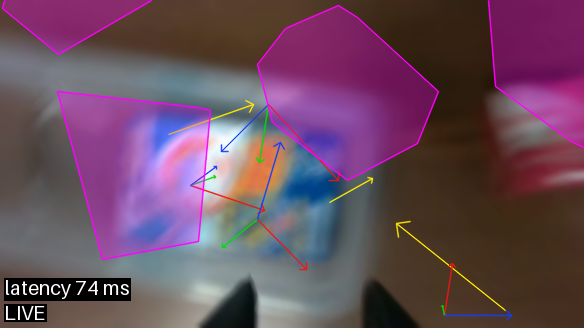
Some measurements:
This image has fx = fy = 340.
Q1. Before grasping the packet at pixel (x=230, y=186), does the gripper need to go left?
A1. yes

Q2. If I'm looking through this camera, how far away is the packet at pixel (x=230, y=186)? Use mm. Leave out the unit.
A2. 275

